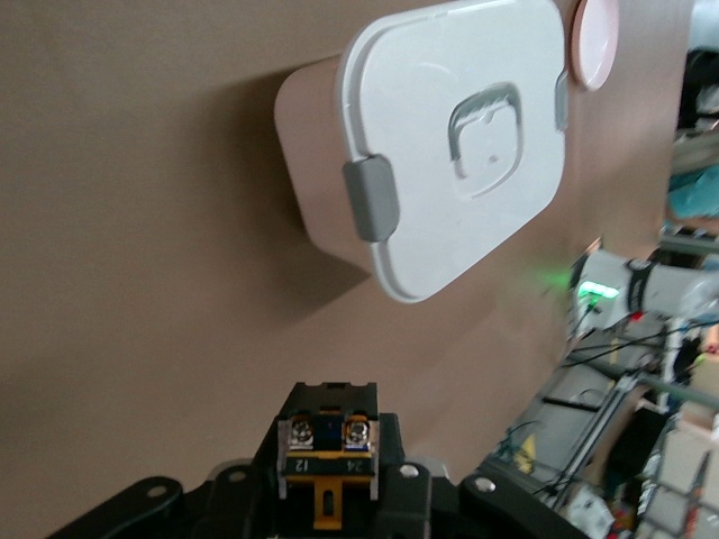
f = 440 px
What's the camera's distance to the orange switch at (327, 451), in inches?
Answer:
4.5 in.
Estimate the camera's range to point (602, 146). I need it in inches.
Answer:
38.5 in.
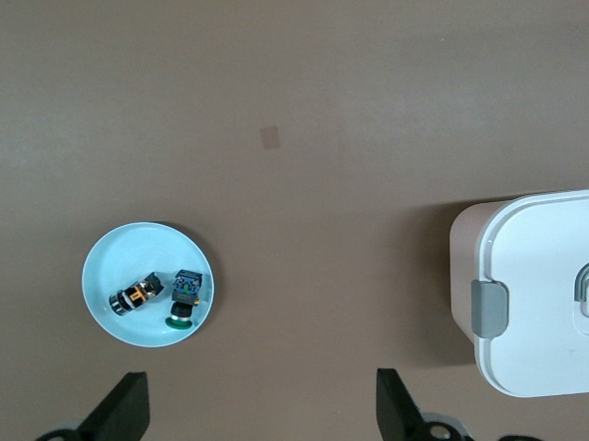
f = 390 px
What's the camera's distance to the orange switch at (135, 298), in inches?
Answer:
20.4 in.
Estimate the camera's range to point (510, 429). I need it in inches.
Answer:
24.1 in.
